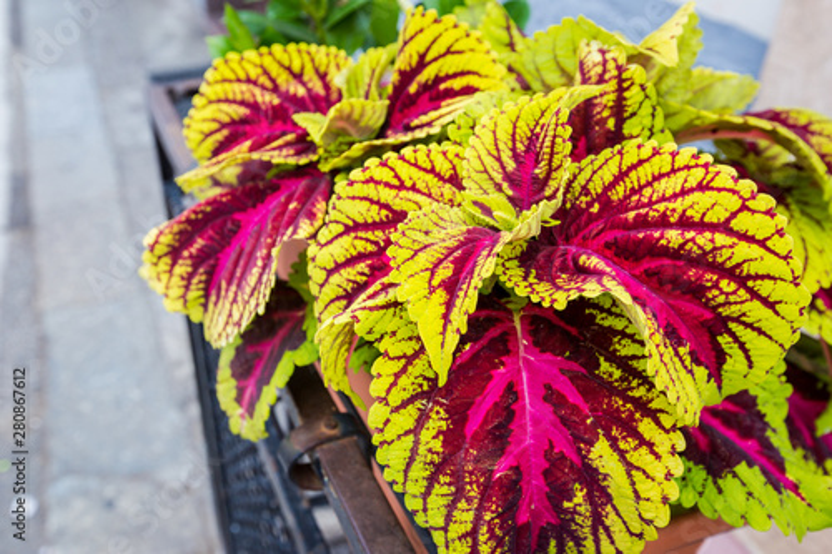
### Does the pink and green leaf at (x=674, y=267) have a width larger than 4.3 cm?
1: No
2: Yes
2

